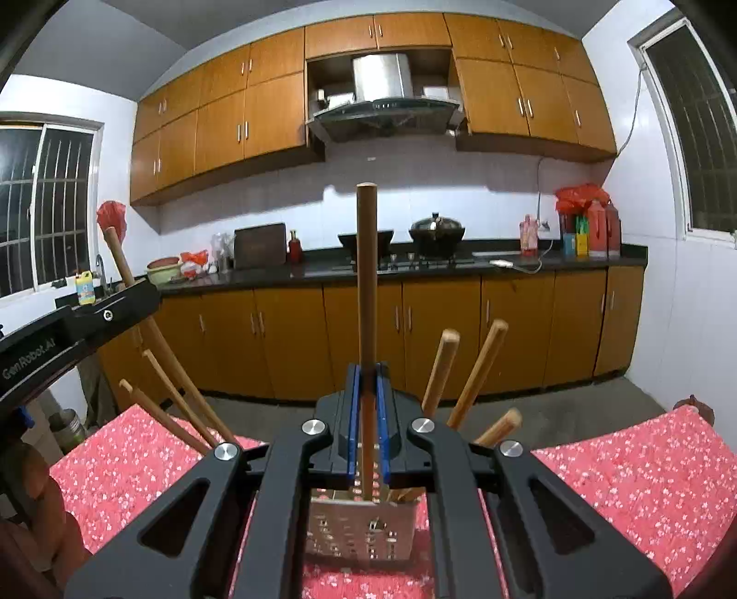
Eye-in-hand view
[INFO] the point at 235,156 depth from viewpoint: 4.7 feet.
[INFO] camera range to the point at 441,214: 5.7 feet.
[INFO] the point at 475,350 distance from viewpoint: 4.4 feet.
